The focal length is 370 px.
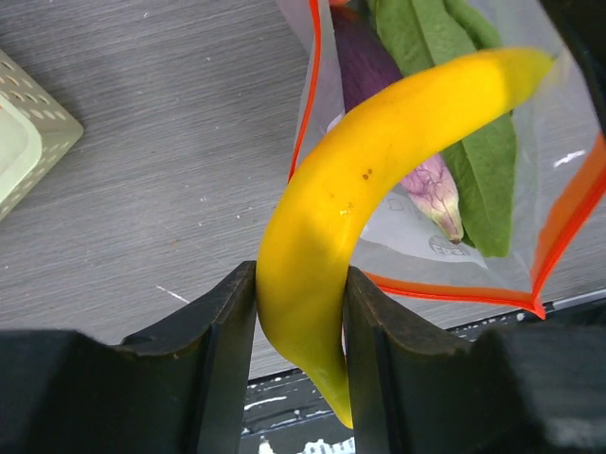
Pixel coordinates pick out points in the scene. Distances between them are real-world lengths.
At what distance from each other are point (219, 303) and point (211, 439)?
0.032 meters

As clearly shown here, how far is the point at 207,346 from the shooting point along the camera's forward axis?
74 millimetres

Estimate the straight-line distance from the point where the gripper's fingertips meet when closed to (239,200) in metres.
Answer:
0.191

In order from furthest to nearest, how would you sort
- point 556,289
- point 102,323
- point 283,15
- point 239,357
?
point 556,289
point 102,323
point 283,15
point 239,357

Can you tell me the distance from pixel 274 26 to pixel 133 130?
0.461ft

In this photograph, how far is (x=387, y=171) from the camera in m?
0.125

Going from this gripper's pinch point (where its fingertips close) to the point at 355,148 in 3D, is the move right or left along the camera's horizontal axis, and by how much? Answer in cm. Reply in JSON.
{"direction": "right", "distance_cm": 1.9}

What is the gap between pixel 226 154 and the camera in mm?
315

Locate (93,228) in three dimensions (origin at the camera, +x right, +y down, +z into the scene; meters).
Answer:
(-0.184, 0.000, 0.322)

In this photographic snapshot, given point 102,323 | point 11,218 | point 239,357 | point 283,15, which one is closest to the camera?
point 239,357

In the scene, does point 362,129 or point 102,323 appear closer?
point 362,129

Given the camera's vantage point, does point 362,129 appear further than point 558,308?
No

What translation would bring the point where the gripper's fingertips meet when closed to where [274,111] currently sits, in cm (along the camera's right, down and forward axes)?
(-2.2, -11.5, 15.9)

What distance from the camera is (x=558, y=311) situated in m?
0.394

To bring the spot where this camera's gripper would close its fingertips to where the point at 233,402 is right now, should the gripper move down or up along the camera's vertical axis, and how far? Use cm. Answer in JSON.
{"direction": "down", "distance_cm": 3.0}

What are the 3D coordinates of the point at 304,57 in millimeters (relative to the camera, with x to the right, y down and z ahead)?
(1, -138, 298)

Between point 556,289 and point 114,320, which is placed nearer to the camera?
point 114,320

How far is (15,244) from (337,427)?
0.368 m

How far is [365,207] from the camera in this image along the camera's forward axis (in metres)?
0.124

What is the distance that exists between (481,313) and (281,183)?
251 millimetres

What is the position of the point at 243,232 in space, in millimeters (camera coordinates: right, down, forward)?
(-54, 3, 337)

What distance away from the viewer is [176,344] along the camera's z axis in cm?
6.9

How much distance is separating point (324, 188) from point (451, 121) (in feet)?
0.182

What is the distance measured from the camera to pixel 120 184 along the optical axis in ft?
1.028

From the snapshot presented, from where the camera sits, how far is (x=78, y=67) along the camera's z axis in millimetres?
284

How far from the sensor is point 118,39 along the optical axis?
281 millimetres

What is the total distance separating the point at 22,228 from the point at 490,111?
0.362 meters
